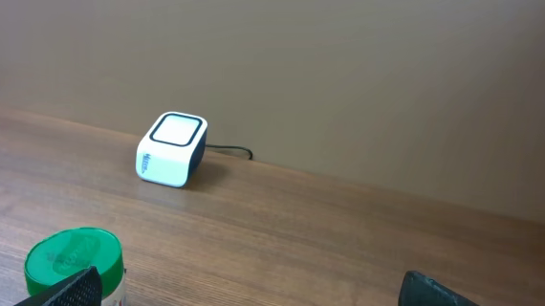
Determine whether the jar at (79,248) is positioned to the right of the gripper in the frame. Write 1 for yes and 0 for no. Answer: 0
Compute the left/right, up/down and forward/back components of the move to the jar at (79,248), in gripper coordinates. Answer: left by 13.2 cm, down by 8.1 cm, forward by 11.8 cm
